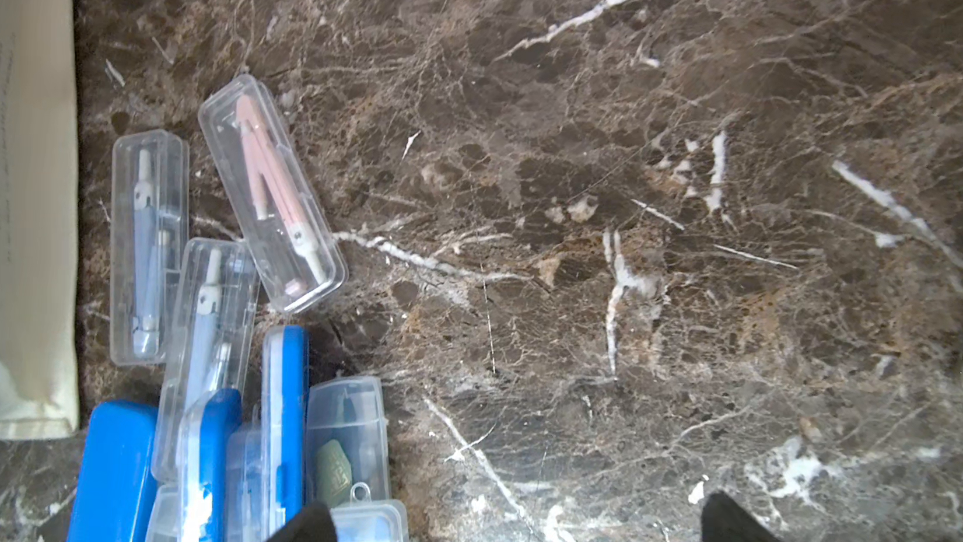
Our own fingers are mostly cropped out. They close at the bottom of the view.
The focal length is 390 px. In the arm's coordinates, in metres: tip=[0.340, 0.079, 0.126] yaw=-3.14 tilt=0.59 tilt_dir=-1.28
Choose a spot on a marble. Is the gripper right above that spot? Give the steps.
Marble: pixel (687, 182)
Spot straight below the gripper: (557, 420)
Offset right in the picture ~ 0.068 m
Offset up in the picture ~ 0.116 m
Picture right, in the arm's axes = (cos(yaw), sin(yaw)) = (cos(-3.14), sin(-3.14)) = (-1.000, -0.002)
Picture up, in the arm's axes = (-sin(yaw), cos(yaw)) = (0.002, -1.000)
Move = offset right * picture right + offset up * picture up = 0.068 * (-1.000, -0.002) + 0.116 * (0.002, -1.000) = (-0.068, -0.116) m
Target = tip + move = (0.340, 0.079) + (-0.068, -0.116) = (0.272, -0.037) m
Distance to move = sqrt((-0.068)**2 + (-0.116)**2) = 0.134 m
Lined up (within 0.02 m)? 0.134 >= 0.02, so no
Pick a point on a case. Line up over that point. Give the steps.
Case: pixel (294, 250)
Spot straight below the gripper: (557, 420)
Offset right in the picture ~ -0.153 m
Offset up in the picture ~ 0.086 m
Picture right, in the arm's axes = (cos(yaw), sin(yaw)) = (cos(-3.14), sin(-3.14)) = (-1.000, -0.002)
Picture up, in the arm's axes = (-sin(yaw), cos(yaw)) = (0.002, -1.000)
Move = offset right * picture right + offset up * picture up = -0.153 * (-1.000, -0.002) + 0.086 * (0.002, -1.000) = (0.153, -0.086) m
Target = tip + move = (0.340, 0.079) + (0.153, -0.086) = (0.493, -0.007) m
Distance to move = sqrt(0.153**2 + (-0.086)**2) = 0.176 m
Lined up before moving (within 0.02 m)? 0.176 >= 0.02, so no
